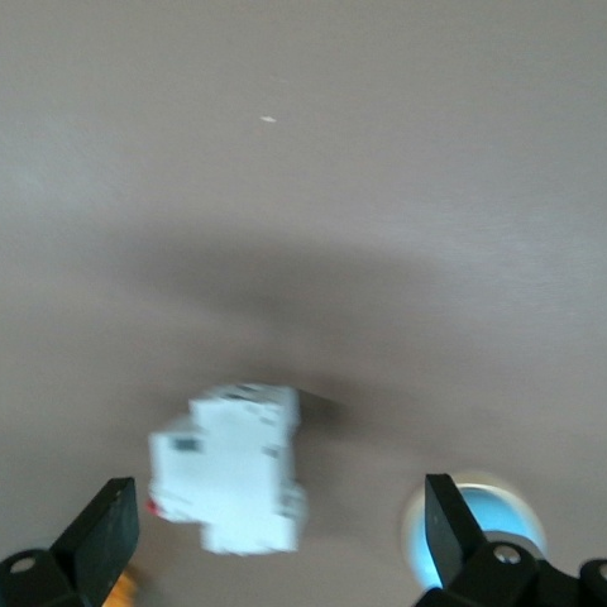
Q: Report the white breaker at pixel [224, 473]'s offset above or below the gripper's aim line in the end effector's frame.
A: Move 3.1 cm down.
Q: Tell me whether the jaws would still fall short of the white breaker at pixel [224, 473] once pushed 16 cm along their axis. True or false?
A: false
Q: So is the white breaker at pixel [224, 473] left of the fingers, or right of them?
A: Easy: left.
